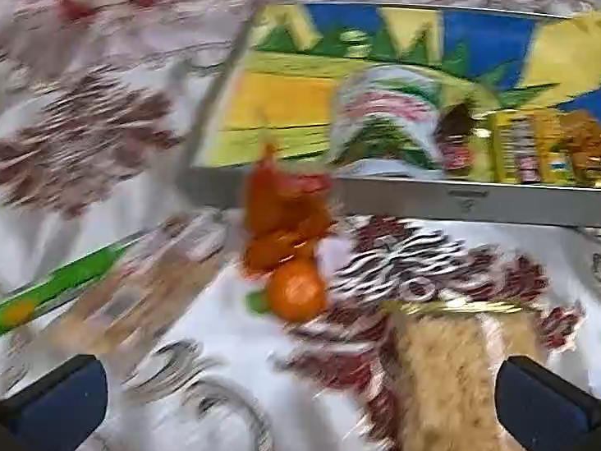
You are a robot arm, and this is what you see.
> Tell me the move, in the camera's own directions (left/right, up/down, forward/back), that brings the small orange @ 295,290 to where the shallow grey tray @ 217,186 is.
5.2 cm to the left / 5.9 cm up / 6.8 cm forward
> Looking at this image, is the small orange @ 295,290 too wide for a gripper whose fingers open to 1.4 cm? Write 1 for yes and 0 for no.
1
